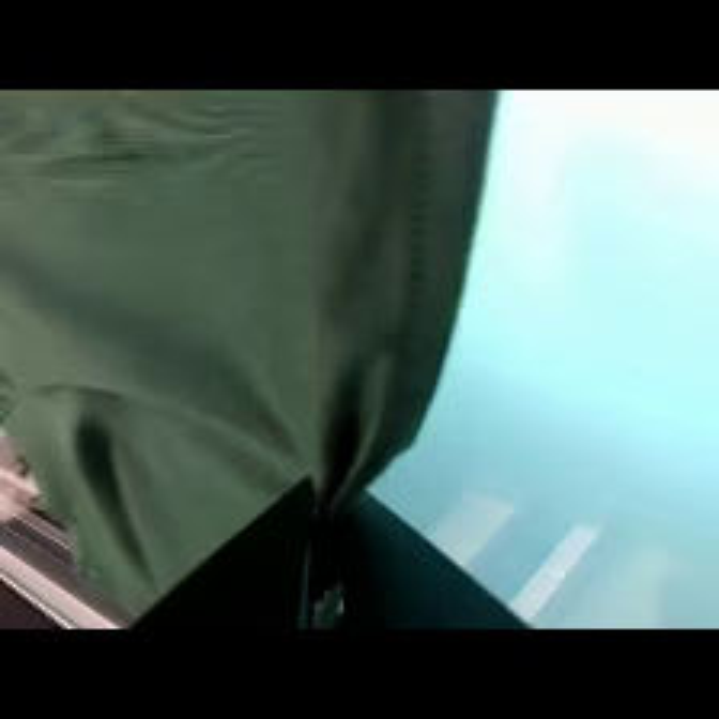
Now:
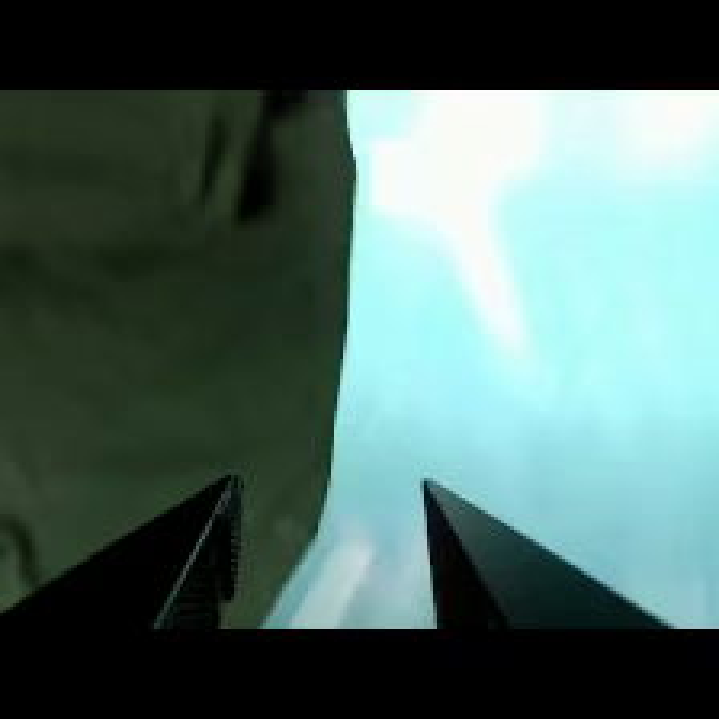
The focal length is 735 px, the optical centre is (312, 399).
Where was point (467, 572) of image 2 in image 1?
on the gripper
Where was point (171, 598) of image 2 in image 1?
on the gripper
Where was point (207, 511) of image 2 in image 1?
on the gripper
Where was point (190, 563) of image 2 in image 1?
on the gripper
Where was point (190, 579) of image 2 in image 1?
on the gripper
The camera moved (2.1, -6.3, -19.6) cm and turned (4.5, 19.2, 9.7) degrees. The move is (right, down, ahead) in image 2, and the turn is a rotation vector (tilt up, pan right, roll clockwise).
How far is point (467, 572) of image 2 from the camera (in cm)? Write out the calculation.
Same point in image 1: it moves with the camera, so can't triangulate
Estimated depth ≈ 16.0 cm
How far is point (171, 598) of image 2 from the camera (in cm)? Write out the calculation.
Same point in image 1: it moves with the camera, so can't triangulate
Estimated depth ≈ 14.2 cm
